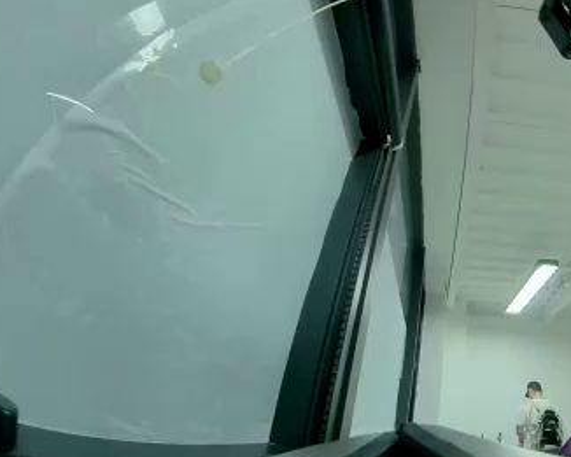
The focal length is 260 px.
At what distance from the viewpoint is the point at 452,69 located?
1.165m

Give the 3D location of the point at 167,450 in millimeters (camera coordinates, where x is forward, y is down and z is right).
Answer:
(191, 179, -123)

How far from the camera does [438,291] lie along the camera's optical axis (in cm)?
239.1

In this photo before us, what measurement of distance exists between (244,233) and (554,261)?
2.639m

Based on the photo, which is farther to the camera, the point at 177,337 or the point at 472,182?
the point at 472,182

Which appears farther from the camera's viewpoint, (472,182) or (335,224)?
(472,182)

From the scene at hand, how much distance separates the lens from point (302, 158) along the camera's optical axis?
0.453 metres

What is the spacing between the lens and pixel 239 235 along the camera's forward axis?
0.327 metres

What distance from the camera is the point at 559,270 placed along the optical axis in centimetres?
155.1

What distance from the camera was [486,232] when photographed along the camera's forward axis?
5.700ft

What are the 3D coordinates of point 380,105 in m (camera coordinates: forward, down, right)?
(0.616, -0.305, 0.205)

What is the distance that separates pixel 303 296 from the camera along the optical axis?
44.0cm

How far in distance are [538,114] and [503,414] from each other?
274.1 centimetres

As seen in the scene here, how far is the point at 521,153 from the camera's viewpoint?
4.077 ft

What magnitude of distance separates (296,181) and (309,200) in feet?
0.155

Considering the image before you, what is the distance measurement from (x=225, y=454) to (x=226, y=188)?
282 millimetres

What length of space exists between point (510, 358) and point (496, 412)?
662mm

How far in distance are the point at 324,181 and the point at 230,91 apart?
0.831ft

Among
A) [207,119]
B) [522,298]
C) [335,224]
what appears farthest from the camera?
[522,298]

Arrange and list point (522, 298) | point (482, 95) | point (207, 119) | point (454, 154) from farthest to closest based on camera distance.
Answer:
1. point (522, 298)
2. point (454, 154)
3. point (482, 95)
4. point (207, 119)

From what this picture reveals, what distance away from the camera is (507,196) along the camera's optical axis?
4.816 ft

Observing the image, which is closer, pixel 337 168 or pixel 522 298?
pixel 337 168

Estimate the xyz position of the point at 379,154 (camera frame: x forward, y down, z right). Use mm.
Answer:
(647, -192, 219)
